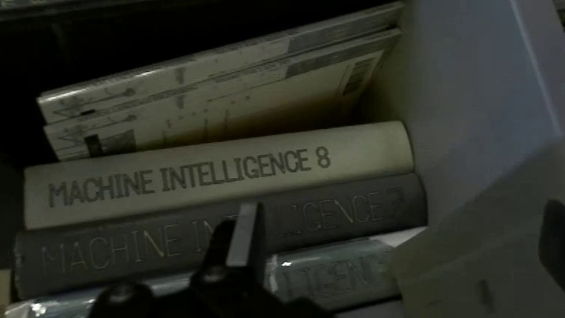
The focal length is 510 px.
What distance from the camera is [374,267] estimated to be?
1.039 feet

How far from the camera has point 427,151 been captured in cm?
33.9

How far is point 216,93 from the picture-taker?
325mm

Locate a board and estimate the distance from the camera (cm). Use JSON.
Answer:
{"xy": [460, 12], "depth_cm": 29.1}

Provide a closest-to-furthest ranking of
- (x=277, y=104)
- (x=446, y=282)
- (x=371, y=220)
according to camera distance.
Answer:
(x=446, y=282)
(x=371, y=220)
(x=277, y=104)

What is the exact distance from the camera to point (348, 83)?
0.40 meters

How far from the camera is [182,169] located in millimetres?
327

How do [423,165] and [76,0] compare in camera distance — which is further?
[423,165]

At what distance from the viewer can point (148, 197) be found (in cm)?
31.6

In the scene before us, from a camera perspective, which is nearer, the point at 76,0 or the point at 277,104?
the point at 76,0

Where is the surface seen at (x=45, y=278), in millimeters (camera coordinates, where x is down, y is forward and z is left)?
(66, 287, 131)

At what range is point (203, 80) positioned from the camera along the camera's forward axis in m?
0.32

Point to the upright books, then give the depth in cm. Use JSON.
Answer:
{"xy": [216, 171], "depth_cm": 32.9}

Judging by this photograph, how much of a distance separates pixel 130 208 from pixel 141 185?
0.02 meters

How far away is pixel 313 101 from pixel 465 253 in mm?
186

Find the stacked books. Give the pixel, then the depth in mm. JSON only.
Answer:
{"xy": [497, 271], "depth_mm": 221}

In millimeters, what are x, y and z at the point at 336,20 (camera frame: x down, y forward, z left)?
(-93, 339, -36)

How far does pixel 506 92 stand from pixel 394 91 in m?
0.13

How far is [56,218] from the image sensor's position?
303 millimetres

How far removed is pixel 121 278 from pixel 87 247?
26mm
